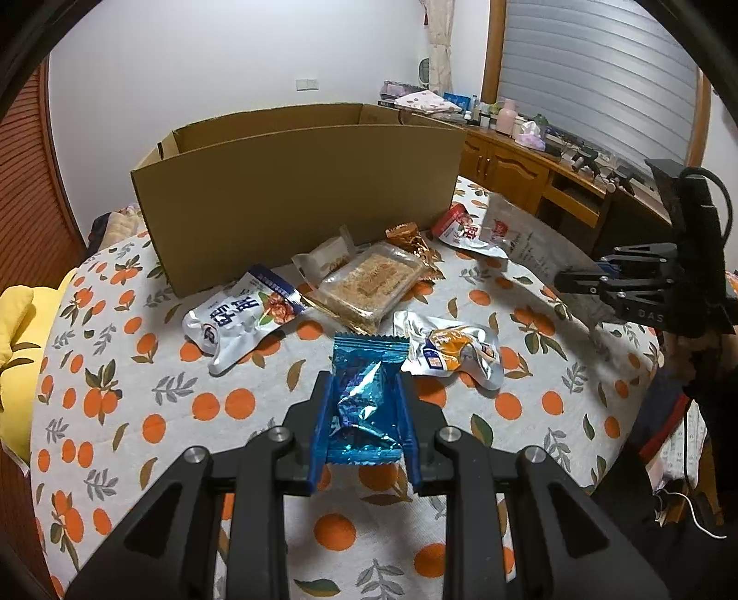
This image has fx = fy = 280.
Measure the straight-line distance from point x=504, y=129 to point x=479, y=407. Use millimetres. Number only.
1784
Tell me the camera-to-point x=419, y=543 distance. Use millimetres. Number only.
104
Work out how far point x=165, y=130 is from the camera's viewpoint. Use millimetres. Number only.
1231
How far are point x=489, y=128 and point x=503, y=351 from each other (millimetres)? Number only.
1877
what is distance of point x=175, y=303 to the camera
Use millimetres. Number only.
209
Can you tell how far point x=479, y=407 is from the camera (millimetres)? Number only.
164
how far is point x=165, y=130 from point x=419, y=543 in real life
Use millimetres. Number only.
2168
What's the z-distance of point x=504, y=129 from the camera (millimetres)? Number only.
1316
